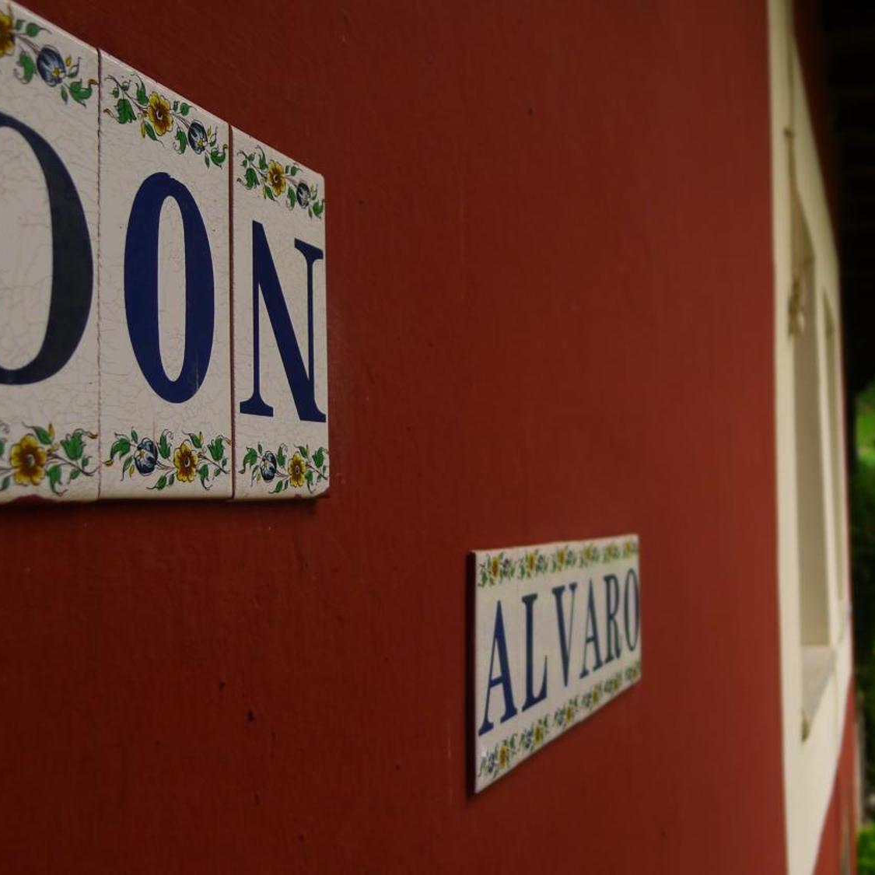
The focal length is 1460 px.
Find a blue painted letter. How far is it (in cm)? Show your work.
Pixel: (148, 288)
Edges: (159, 173), (177, 402)
Size in pixels = √((177 - 159)² + (402 - 173)²) = 230 px
Actual size ≈ 8.0 cm
Depth = focal length · actual size / size in pixels = 1460 · 8.0 / 230 = 50.8 cm
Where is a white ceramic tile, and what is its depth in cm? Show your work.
Pixel: (163, 293)
Edges: (154, 82), (169, 495)
Size in pixels = √((169 - 154)² + (495 - 82)²) = 413 px
Actual size ≈ 14.5 cm
Depth = focal length · actual size / size in pixels = 1460 · 14.5 / 413 = 51.3 cm
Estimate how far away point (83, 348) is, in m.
0.504
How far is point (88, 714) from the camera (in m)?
0.505
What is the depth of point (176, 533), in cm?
51.4
